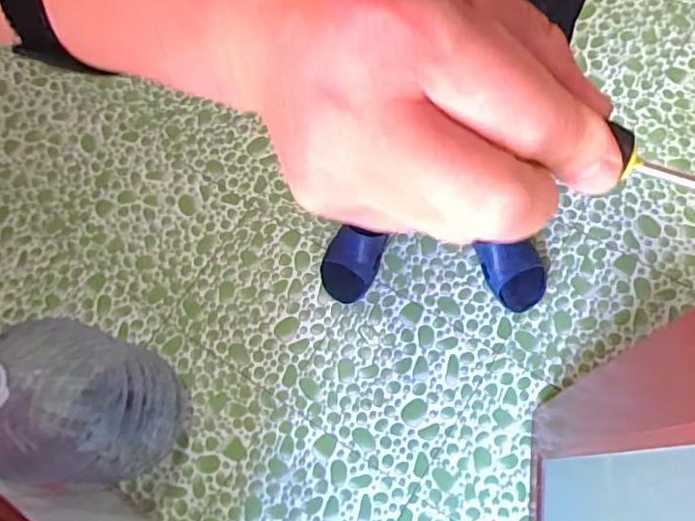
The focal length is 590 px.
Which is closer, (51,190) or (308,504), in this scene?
(308,504)

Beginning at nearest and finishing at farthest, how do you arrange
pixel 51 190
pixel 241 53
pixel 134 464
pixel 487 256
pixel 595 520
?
1. pixel 241 53
2. pixel 595 520
3. pixel 134 464
4. pixel 487 256
5. pixel 51 190

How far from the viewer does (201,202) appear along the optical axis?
1232 mm

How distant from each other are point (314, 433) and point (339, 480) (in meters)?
0.094

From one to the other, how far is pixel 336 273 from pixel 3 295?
627 millimetres

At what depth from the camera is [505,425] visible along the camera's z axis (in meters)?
1.015

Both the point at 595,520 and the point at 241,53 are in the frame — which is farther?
the point at 595,520

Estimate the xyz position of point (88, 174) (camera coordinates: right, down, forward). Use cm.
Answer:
(-52.9, -17.6, 124.6)

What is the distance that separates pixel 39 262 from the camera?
3.845 feet

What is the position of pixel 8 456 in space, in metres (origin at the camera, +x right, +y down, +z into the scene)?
(-0.422, 0.246, 0.753)

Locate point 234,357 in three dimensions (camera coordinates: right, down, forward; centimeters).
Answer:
(-21.1, 18.3, 111.5)

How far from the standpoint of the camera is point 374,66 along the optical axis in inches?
6.14

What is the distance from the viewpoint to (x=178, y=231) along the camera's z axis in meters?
1.211

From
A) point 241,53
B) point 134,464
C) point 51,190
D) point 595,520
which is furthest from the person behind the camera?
point 51,190

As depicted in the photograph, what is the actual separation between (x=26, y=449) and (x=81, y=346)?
10.04 inches

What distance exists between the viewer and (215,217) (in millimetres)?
1226

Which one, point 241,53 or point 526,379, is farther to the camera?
point 526,379

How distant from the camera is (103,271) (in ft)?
3.863

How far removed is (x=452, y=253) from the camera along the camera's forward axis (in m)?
1.139

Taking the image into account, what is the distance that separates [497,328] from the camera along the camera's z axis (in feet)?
3.552

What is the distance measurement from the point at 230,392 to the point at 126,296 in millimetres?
282

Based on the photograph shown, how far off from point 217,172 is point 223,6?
1.062 meters

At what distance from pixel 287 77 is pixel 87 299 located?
3.560 ft
